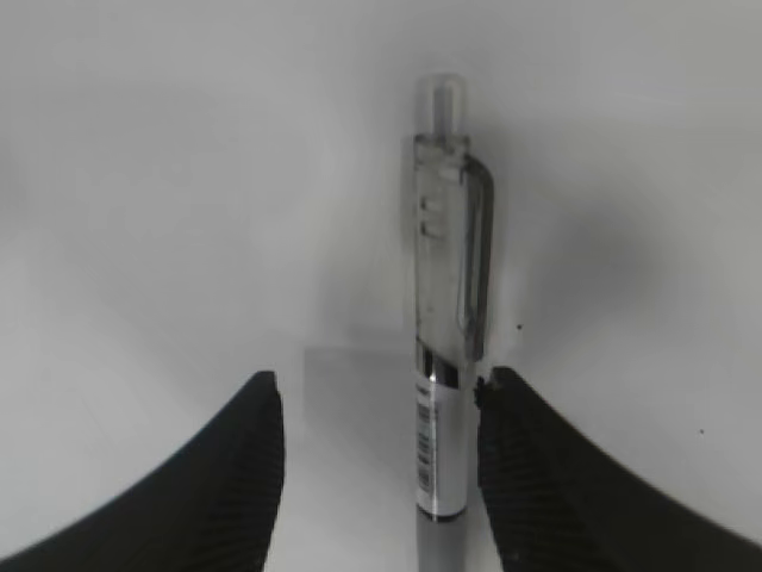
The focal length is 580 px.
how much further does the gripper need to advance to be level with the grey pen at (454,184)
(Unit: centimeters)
Looks like 0.7cm.
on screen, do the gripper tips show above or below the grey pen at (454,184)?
The gripper tips appear below the grey pen at (454,184) in the photo.
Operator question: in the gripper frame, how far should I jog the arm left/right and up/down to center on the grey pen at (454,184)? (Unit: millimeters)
Shift 15mm to the right and 41mm up.
